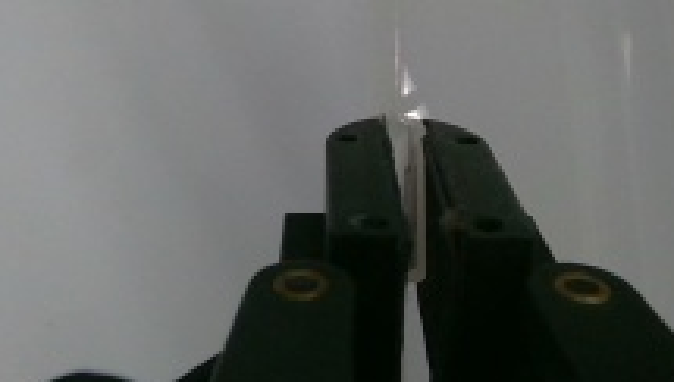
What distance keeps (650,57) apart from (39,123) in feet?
0.50

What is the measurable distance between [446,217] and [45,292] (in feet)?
0.42

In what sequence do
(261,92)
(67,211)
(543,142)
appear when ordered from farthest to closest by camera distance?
(261,92) → (67,211) → (543,142)

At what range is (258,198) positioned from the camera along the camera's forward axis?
18.4cm

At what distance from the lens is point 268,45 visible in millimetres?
197

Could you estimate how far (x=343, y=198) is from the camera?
70mm

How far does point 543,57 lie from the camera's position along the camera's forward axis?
14.9 cm

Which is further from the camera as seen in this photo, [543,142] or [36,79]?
[36,79]

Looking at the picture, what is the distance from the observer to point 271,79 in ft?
0.64

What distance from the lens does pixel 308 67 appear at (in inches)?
7.81

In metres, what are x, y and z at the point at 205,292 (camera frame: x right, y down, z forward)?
(-0.033, 0.025, 0.175)

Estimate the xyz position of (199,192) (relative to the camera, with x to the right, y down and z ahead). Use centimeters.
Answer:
(-3.6, 0.0, 18.1)

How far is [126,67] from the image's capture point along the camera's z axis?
18.5 centimetres

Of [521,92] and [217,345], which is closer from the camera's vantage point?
[521,92]

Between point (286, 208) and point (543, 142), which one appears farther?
point (286, 208)

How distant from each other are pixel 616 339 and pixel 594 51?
0.11 metres

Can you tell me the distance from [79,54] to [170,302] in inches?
2.82

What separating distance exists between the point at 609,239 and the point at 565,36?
4.6 centimetres

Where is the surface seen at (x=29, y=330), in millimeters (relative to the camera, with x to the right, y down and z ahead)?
(-72, 33, 163)

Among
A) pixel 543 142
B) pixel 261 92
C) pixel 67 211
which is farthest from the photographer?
pixel 261 92

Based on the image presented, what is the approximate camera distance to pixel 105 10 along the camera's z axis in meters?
0.19

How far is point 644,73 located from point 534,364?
0.12 metres

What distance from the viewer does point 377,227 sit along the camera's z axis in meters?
0.07
